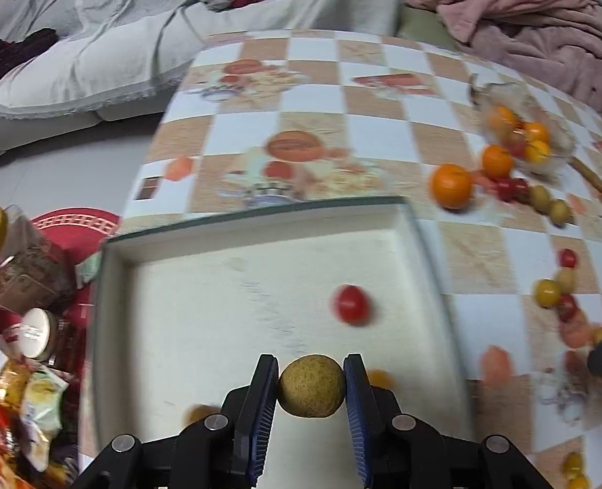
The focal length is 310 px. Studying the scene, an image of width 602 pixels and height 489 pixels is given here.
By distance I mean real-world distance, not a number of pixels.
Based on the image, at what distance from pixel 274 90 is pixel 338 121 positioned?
88 millimetres

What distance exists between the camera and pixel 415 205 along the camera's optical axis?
0.242 m

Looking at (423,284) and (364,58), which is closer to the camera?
(423,284)

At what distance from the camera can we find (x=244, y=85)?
32.7cm

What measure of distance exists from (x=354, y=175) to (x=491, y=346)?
17.3 cm

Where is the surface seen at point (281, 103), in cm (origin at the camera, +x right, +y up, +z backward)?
(-2.1, 15.0, -30.6)

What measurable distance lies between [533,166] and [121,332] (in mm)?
401

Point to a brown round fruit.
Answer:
(312, 385)

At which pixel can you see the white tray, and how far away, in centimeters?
(228, 252), 21.3 centimeters

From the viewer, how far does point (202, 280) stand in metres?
0.202

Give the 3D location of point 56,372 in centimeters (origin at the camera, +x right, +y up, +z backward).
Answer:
(-33.3, -15.7, -29.5)

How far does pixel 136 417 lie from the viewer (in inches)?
6.03

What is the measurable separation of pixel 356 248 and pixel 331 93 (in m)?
0.199

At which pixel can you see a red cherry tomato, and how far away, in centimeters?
(352, 305), 17.5 centimeters

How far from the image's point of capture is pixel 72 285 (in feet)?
1.298

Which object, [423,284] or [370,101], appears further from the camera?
[370,101]

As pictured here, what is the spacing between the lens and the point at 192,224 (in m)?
0.191

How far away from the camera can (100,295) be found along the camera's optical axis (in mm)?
166

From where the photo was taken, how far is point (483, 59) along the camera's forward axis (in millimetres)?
396

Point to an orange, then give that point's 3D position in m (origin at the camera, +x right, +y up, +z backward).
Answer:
[451, 185], at (0.116, 0.049, -0.219)

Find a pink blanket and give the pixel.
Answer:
[534, 5]

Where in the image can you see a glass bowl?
(525, 139)
